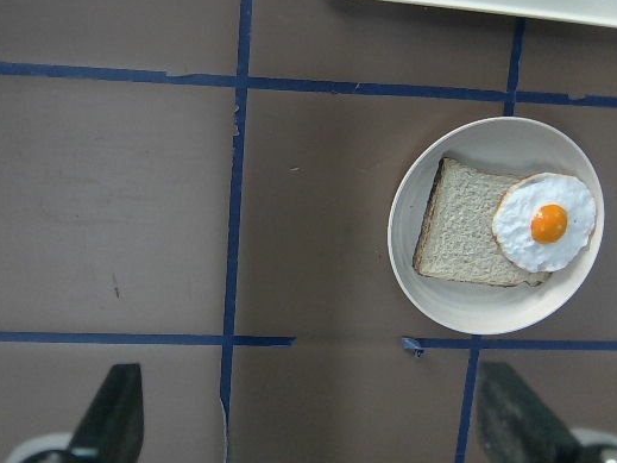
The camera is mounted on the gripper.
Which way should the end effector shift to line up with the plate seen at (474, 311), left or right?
right
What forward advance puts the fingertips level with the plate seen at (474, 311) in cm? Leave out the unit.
34.6
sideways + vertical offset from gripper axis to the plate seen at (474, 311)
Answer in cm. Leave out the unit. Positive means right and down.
(18.3, 10.5)
